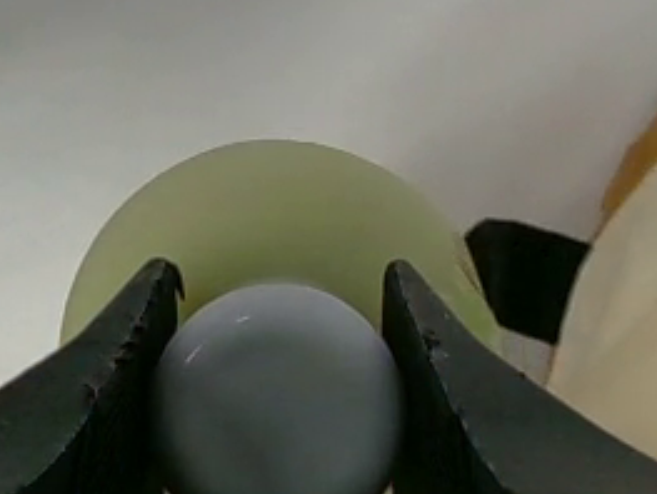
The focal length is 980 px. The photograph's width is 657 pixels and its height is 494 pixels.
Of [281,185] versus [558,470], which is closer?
[558,470]

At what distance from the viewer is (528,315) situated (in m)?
0.301

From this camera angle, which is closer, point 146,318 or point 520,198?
point 146,318

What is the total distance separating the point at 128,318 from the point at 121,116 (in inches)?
15.40

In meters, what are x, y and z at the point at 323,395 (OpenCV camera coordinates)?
(-0.001, 0.017, 0.116)

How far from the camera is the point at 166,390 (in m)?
0.116

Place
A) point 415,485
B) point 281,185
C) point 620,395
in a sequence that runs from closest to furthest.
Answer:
point 415,485 < point 281,185 < point 620,395

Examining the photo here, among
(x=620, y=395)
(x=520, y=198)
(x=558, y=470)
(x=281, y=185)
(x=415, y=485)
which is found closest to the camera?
(x=558, y=470)

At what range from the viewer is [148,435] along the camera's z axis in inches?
4.52

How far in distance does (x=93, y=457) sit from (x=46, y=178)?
42.4 centimetres

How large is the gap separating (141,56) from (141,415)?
0.408 metres

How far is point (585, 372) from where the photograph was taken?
12.14 inches

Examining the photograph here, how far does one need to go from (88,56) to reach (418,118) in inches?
6.84

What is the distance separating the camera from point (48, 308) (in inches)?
19.09

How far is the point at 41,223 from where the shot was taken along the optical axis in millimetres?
487

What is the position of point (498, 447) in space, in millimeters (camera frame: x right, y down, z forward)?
(14, 17, 84)

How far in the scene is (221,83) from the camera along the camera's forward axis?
50.0 cm

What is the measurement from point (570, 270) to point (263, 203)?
0.158 m

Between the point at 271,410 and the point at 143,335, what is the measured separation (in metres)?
0.017

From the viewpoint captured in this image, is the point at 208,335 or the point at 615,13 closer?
the point at 208,335

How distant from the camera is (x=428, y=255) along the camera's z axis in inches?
6.57

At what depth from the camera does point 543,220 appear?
514mm

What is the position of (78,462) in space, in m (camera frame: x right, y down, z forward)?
(-0.020, 0.017, 0.081)
